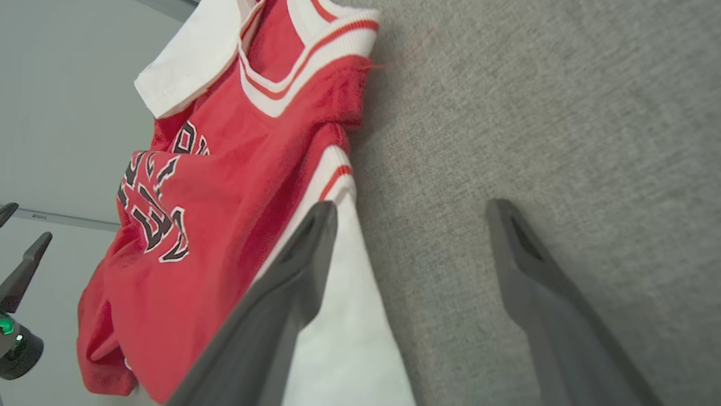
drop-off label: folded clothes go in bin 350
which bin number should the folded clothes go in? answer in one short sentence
the folded clothes should go in bin 350.
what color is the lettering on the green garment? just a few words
the garment's red; lettering is black outlined in white
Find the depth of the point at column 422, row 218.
11.0 cm
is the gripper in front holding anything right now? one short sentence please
no, its two fingers are open with nothing gripped between them.
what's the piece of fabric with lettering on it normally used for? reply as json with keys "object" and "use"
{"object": "jersey", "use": "worn as clothing, often for sports"}
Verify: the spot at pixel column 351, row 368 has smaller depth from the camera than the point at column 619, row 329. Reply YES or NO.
NO
